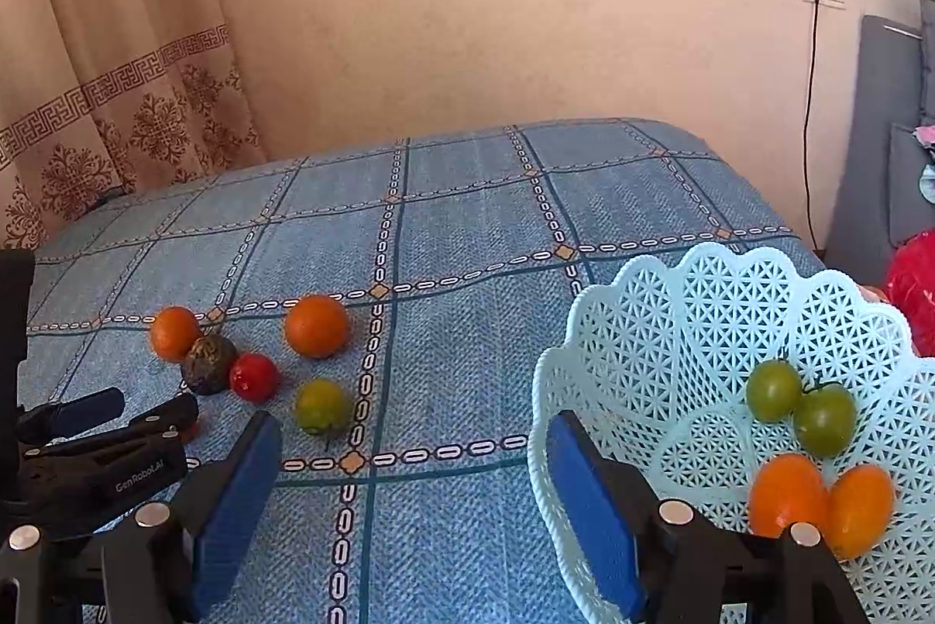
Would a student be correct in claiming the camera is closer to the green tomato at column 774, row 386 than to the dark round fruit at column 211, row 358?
yes

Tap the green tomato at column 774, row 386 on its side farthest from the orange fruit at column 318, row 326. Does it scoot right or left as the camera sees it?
left

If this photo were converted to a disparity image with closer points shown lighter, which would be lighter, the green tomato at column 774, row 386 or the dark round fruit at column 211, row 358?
the green tomato

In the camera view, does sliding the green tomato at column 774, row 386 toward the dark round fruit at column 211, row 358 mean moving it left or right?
left

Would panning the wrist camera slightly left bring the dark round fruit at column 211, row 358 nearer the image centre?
yes

